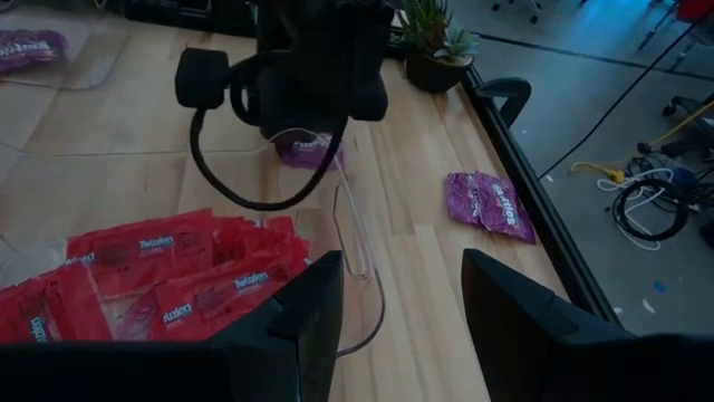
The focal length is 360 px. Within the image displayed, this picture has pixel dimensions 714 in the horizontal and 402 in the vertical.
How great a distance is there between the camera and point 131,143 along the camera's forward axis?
362 millimetres

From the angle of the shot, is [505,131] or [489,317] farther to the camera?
[505,131]

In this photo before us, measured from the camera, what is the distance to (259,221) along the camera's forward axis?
1.110 ft

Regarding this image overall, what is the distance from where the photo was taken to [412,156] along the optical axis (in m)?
0.45

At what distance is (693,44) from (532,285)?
17.852 feet

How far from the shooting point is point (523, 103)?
22.97 inches

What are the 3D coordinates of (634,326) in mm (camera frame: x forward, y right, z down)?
(1464, 1118, 497)

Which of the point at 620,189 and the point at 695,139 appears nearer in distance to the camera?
the point at 620,189

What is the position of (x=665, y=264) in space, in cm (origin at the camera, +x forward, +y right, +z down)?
(176.0, 149.6, 29.3)

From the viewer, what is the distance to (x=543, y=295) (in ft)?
0.24

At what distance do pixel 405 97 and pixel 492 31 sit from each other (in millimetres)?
3036

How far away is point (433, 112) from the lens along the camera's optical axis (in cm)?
52.3

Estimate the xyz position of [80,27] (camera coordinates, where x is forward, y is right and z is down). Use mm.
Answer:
(454, -349, -222)

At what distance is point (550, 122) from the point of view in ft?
7.79

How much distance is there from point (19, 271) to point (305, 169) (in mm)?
248

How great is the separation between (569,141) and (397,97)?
7.157 feet

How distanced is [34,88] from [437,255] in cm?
45.1

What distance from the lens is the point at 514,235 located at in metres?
0.40

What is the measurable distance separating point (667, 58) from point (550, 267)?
466.1 cm

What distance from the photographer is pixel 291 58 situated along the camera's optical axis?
21.9cm

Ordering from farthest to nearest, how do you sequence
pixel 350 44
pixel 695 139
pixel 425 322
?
1. pixel 695 139
2. pixel 425 322
3. pixel 350 44

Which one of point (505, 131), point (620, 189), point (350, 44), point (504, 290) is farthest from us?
point (620, 189)
